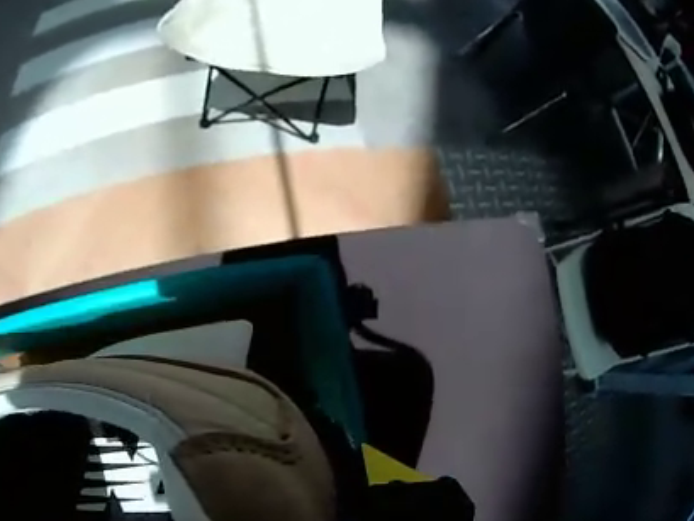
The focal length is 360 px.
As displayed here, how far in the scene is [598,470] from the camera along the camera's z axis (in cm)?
129.1

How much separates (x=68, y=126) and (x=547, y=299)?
1.527 m

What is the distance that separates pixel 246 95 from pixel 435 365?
45.53 inches

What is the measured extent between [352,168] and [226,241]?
498 millimetres

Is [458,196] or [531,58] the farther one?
[531,58]

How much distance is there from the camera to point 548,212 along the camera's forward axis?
148.1 cm

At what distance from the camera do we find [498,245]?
389mm

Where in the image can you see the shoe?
(214, 433)

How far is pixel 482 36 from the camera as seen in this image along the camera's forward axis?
140.5 cm

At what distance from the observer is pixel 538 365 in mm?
372

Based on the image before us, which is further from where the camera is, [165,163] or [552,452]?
[165,163]

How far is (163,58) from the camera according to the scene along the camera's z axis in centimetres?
113.3

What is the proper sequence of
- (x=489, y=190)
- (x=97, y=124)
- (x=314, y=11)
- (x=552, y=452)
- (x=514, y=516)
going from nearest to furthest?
(x=514, y=516)
(x=552, y=452)
(x=314, y=11)
(x=97, y=124)
(x=489, y=190)

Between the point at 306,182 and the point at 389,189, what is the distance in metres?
0.297

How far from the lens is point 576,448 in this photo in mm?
1300

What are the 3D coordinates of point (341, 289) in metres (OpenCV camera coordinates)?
(-0.005, 0.027, 0.332)

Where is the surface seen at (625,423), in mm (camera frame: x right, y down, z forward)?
(1540, 798, 1354)

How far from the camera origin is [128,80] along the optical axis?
3.535 feet
